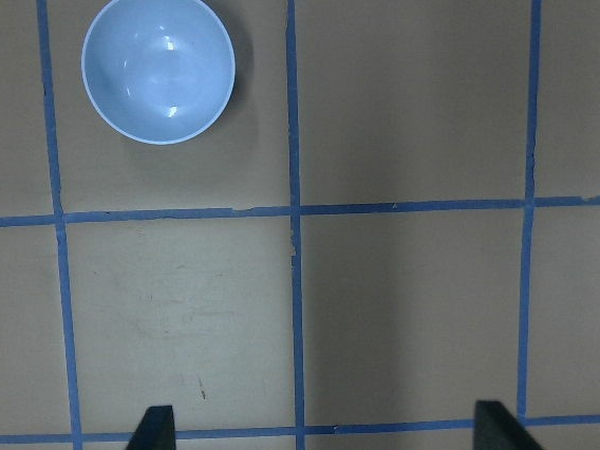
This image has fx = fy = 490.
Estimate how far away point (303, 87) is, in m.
0.489
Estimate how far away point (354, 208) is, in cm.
50.4
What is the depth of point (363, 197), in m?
0.503
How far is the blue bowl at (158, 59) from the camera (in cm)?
43.2
